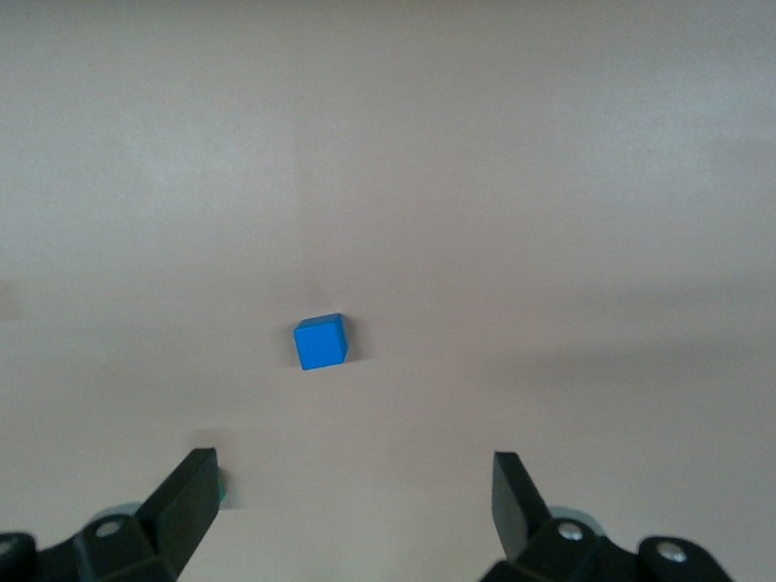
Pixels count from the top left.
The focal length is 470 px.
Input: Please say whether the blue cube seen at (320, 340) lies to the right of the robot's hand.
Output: no
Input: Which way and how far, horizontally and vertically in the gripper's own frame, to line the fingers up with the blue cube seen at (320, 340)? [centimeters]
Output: left by 6.5 cm / down by 3.5 cm
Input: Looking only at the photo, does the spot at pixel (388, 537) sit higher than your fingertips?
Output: no
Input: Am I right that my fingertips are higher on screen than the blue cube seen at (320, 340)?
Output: no
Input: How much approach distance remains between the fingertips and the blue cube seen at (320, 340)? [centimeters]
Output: 36.2 cm
